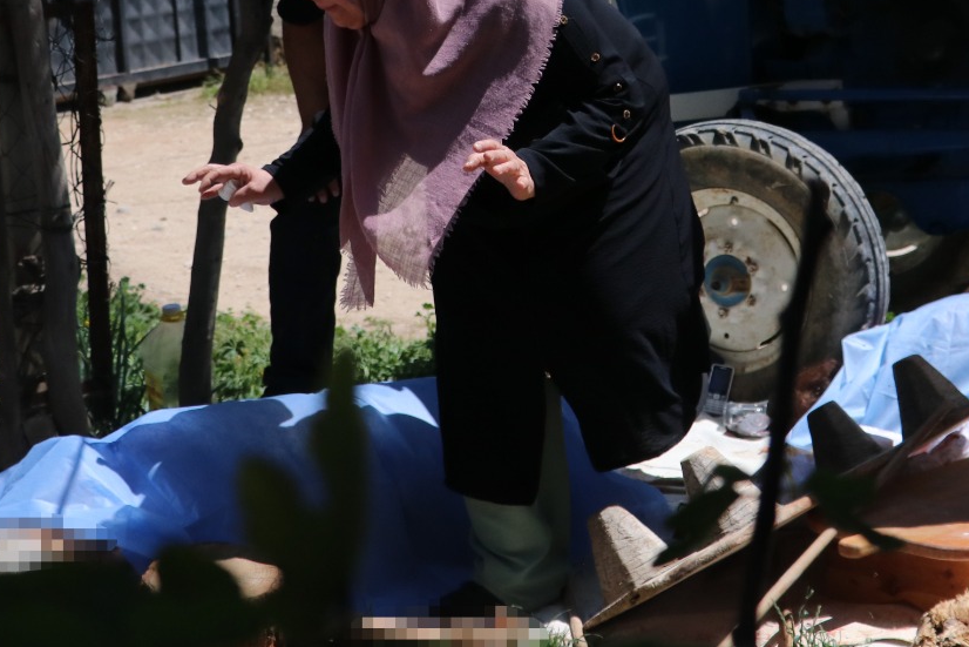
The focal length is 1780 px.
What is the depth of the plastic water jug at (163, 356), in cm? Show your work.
Edge pixels: (165, 304), (157, 409)
True size ≈ 27.6 cm
Apparent size = √((165 − 157)² + (409 − 304)²) = 105 px
Distance from the camera = focal length × true size / apparent size = 1780 × 27.6 / 105 = 467.9 cm
